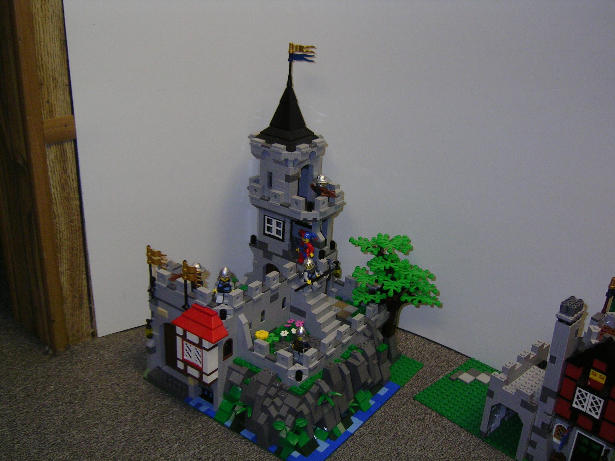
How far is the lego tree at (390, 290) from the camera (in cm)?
82.1
